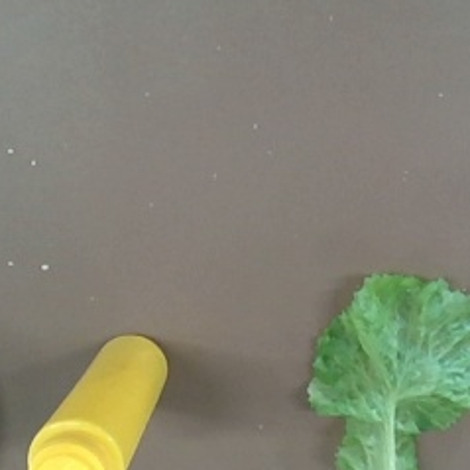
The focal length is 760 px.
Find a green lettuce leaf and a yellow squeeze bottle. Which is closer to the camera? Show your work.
Green lettuce leaf: pixel (410, 356), depth ≈ 47.4 cm
Yellow squeeze bottle: pixel (81, 451), depth ≈ 35.4 cm
Comparison: 35.4 < 47.4
Answer: yellow squeeze bottle
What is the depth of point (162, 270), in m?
0.488
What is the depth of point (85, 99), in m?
0.466
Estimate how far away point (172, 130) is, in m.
0.468
